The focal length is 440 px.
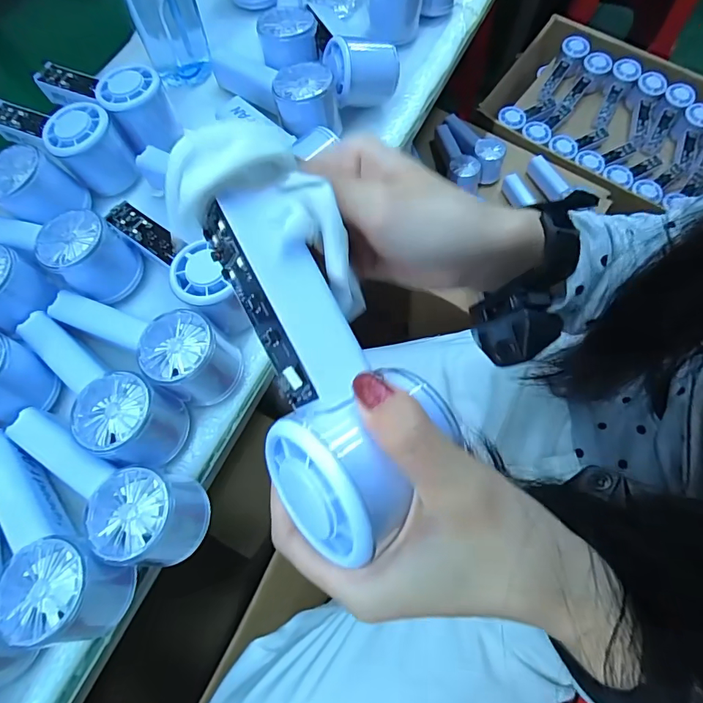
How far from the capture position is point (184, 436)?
329 millimetres

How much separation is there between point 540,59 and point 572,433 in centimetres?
98.9

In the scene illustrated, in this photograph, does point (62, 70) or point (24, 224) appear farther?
point (62, 70)

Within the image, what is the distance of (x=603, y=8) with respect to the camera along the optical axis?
1346 mm

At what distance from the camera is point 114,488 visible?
0.913 feet

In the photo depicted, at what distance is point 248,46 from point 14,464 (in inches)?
16.86

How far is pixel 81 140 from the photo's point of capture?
0.355 m

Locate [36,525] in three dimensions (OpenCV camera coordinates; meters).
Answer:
(-0.206, 0.113, 0.285)

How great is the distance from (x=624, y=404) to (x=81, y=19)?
83.9 centimetres

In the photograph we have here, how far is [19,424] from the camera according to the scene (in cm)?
30.7

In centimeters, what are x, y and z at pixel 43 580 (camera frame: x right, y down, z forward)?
(-17.9, 13.2, 25.4)

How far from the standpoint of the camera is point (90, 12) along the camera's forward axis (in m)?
0.603

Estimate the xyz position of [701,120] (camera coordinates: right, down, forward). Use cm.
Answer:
(70.6, -46.9, 89.5)

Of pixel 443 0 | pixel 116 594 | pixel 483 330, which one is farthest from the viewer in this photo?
pixel 443 0

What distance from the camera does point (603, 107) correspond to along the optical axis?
3.067 feet

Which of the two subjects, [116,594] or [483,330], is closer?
[483,330]

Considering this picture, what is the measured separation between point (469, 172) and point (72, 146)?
603mm

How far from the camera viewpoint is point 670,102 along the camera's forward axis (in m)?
0.910

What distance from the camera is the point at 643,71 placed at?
0.912 metres

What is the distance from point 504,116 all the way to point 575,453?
790 mm

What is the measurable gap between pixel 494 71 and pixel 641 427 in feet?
4.617

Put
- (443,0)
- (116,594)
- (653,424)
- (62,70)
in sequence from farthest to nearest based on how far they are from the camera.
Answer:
(443,0), (62,70), (653,424), (116,594)
